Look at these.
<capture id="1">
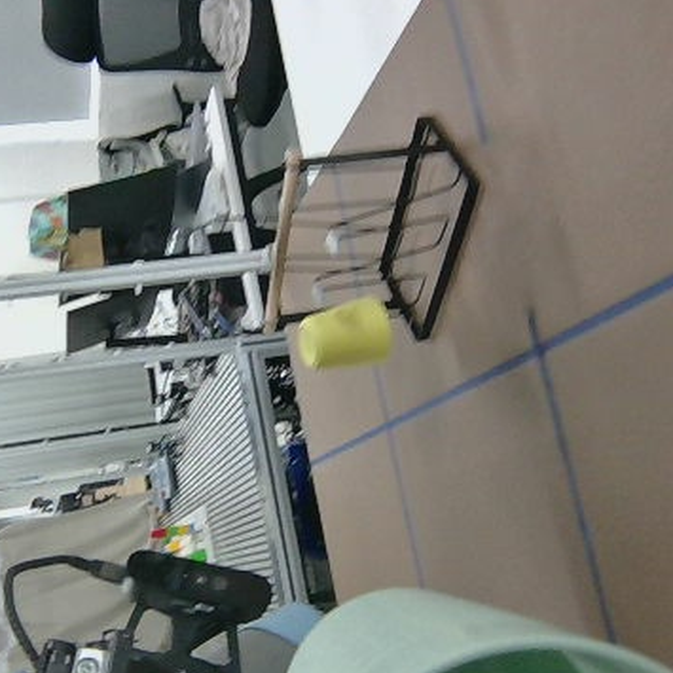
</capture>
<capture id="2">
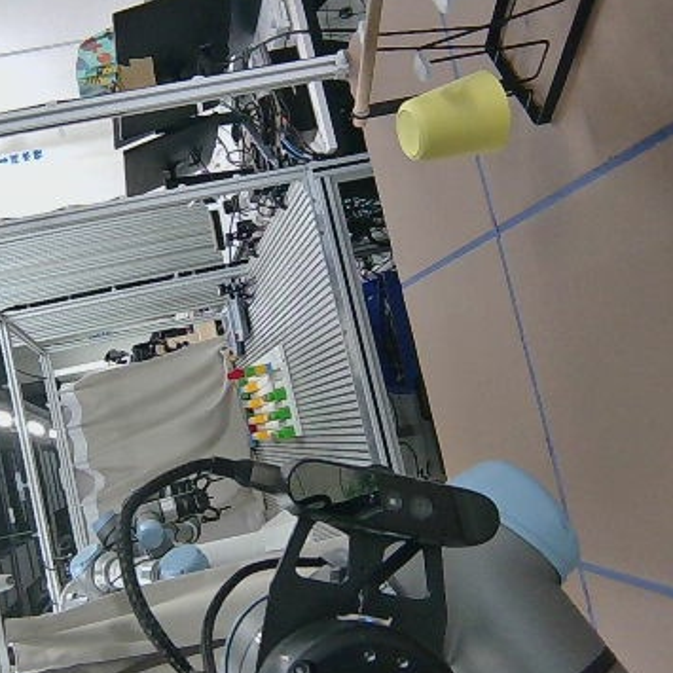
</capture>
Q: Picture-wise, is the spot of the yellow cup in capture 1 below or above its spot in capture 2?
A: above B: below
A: B: below
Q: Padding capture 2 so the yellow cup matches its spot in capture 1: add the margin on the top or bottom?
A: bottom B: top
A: B: top
